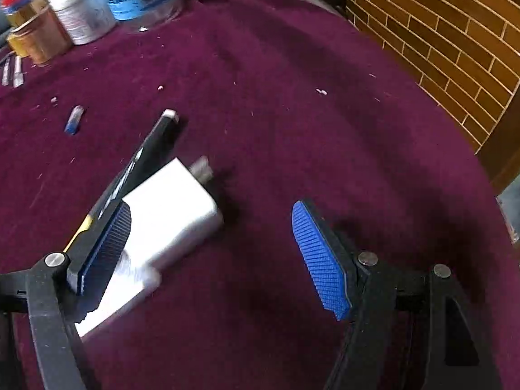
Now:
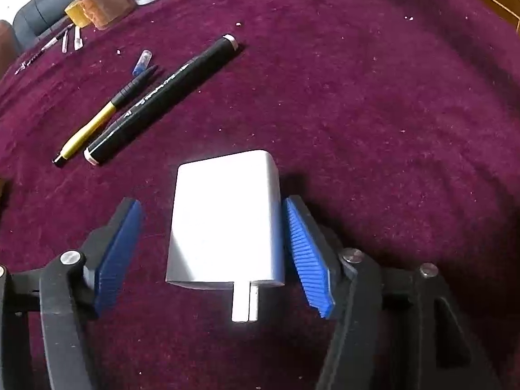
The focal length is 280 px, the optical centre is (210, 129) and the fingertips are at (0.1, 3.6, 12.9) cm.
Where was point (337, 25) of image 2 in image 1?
[249, 97]
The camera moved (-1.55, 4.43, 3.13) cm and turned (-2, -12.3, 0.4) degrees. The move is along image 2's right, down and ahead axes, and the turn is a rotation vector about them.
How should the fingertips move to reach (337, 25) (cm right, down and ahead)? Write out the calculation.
Same point in image 1: (249, 97)
Lens distortion: too large to triangulate
Estimated depth: about 18.6 cm
Right of the camera: about 9.7 cm
Down from the camera: about -7.9 cm
Offset = (right, down, depth) - fingertips = (9.7, -7.9, 18.6) - (0.1, 3.6, 12.9) = (9.6, -11.5, 5.7) cm
Would the fingertips close on that exact spot? no
